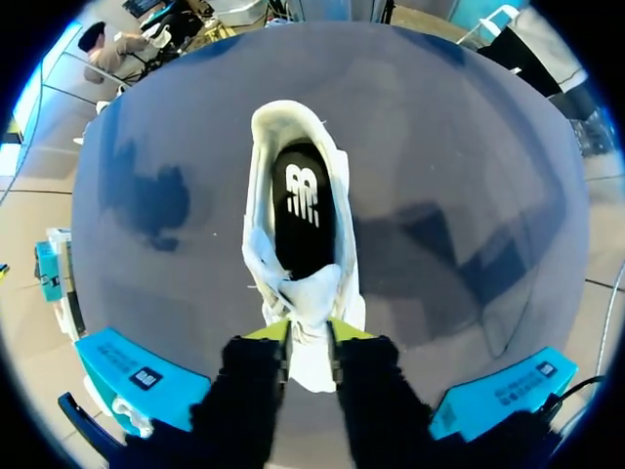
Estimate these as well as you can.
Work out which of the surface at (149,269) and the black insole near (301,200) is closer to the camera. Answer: The black insole near (301,200)
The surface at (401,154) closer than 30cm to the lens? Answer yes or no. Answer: Yes
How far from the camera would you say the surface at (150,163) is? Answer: 26.0cm
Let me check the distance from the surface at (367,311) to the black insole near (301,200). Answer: 14.9cm
